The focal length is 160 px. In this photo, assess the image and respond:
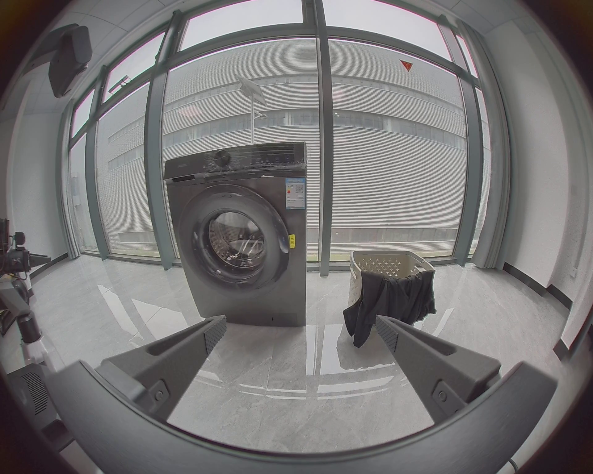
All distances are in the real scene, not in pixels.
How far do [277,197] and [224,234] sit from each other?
0.306m

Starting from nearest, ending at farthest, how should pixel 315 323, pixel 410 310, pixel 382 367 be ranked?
pixel 382 367 < pixel 410 310 < pixel 315 323

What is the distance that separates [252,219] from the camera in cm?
56.8

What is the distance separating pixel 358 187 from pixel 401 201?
401mm

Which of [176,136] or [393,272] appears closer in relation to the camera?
[393,272]

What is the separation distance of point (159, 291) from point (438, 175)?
250.8cm

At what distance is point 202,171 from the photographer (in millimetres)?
517

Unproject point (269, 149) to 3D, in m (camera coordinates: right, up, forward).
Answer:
(-0.093, 0.296, 0.501)

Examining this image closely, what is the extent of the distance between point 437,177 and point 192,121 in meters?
2.147

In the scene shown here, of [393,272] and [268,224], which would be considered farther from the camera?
[393,272]

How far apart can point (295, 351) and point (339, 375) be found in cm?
22.2

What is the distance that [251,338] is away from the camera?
69.1cm

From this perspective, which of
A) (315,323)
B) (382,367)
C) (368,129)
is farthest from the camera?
(368,129)

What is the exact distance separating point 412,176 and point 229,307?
5.225 ft

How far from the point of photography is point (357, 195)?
1.176 m

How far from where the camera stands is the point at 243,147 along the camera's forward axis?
0.503 meters

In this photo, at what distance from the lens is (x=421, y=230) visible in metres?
1.244

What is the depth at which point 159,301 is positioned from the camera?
86.8 cm

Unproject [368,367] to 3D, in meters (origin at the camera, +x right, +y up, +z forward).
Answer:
(0.300, -0.542, 0.518)

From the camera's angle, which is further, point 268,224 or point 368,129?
point 368,129

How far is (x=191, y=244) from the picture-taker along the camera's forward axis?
0.595 metres

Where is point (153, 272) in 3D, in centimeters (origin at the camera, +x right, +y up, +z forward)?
(-140.3, -34.9, 122.4)

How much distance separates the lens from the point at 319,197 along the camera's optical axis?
1.134m
